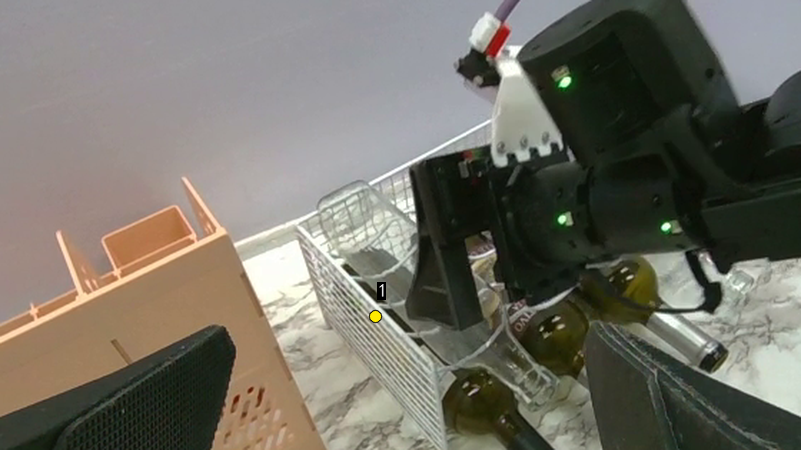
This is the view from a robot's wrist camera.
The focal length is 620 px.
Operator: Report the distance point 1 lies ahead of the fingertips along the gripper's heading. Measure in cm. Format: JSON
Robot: {"estimate_cm": 19.4}
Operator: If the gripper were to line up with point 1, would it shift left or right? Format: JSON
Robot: {"estimate": "left"}
